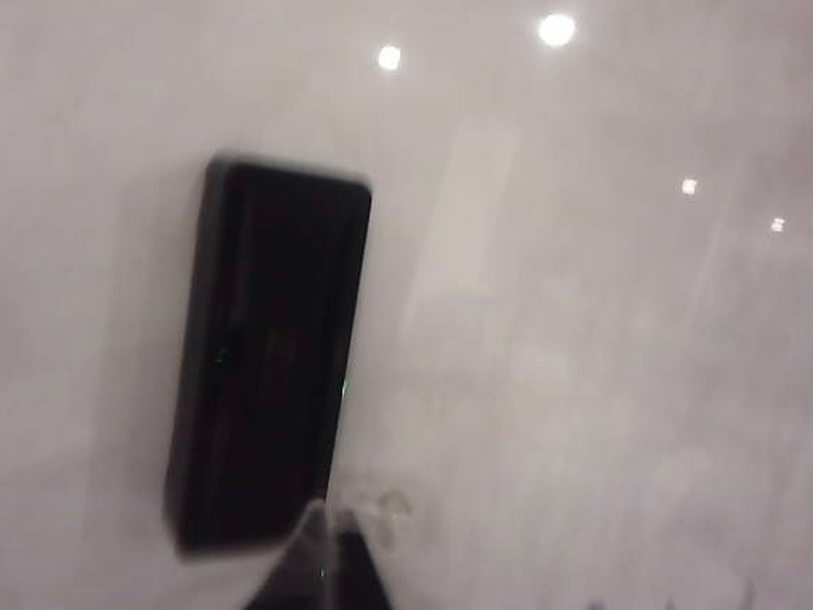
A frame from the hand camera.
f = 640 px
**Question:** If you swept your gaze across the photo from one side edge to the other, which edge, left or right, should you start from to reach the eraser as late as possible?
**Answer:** right

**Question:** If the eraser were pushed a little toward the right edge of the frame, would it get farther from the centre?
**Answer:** no

